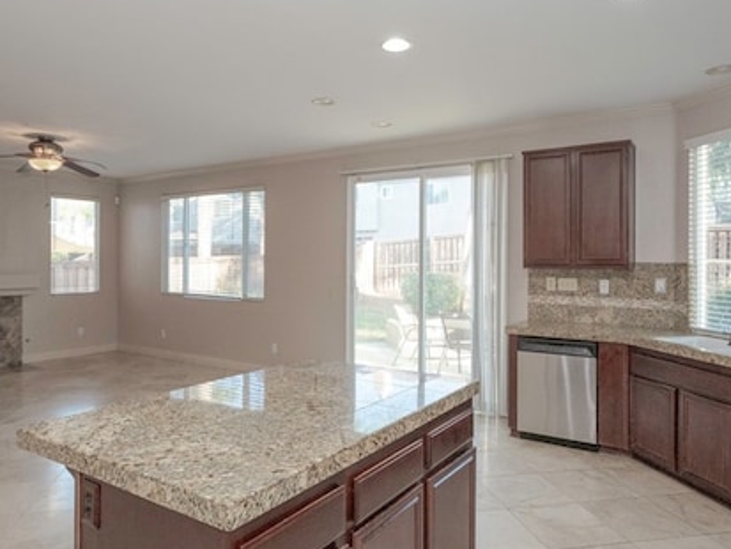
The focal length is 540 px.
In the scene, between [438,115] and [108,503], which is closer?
[108,503]

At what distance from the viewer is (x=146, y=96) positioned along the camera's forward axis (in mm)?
4008

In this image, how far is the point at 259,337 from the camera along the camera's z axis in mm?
6822

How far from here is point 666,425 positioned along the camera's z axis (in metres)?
3.60

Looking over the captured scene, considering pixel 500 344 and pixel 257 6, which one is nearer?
pixel 257 6

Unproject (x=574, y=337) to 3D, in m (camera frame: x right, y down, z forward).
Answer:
(1.54, 0.46, 4.05)

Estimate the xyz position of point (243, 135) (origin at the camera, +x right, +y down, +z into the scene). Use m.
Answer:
(-1.21, -1.37, 5.31)

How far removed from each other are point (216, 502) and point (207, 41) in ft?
8.53

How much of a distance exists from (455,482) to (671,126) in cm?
349

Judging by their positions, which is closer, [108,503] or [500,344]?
[108,503]

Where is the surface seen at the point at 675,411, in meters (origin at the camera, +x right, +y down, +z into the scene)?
(1.97, 0.87, 3.52)

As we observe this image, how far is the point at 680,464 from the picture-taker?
11.4 ft

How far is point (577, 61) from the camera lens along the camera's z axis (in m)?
3.33

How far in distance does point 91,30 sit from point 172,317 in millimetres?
5408

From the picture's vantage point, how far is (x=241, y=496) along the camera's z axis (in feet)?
3.93

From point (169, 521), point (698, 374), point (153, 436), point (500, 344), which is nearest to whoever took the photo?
point (169, 521)

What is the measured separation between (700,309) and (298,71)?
11.0ft

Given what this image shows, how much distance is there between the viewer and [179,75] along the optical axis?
3.54 m

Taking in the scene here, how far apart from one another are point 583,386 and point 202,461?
11.1 feet

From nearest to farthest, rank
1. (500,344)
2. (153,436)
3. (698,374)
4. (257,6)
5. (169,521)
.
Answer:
(169,521), (153,436), (257,6), (698,374), (500,344)

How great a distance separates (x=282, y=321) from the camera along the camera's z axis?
6600 mm

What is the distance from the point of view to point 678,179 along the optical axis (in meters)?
4.22

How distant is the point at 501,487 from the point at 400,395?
178cm
